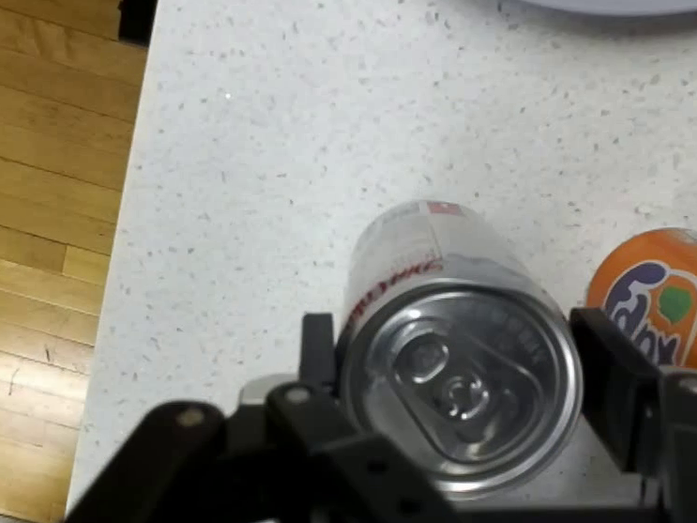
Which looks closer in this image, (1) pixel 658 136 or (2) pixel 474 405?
(2) pixel 474 405

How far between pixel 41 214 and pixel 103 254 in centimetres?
12.2

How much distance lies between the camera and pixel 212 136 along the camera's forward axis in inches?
10.21

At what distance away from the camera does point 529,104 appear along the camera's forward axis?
255mm

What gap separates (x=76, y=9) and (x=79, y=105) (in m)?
0.145

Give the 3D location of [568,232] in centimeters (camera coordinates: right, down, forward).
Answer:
(8.5, -1.1, 26.8)

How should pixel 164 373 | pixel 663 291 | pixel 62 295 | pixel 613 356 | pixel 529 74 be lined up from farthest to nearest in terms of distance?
pixel 62 295
pixel 164 373
pixel 529 74
pixel 663 291
pixel 613 356

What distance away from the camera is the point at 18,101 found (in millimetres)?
1102

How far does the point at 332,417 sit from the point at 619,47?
196mm

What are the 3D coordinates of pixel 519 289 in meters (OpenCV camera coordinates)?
(0.038, 0.006, 0.154)

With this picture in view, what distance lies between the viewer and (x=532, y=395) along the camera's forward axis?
156 mm

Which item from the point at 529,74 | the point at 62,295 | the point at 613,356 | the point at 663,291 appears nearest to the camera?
the point at 613,356

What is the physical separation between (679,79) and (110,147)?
1018 mm

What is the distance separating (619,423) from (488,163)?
13.6 cm

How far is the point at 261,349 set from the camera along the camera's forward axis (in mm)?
284

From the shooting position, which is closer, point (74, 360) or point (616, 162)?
point (616, 162)

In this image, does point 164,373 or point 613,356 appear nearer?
point 613,356

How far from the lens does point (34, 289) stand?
1.198 m

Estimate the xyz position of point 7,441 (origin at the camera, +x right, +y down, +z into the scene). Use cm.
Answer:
(-65.4, 34.6, 128.9)

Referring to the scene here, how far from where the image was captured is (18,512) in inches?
52.50

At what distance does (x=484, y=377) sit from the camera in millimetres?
157

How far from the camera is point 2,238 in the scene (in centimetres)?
117.1

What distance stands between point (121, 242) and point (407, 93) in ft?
0.414
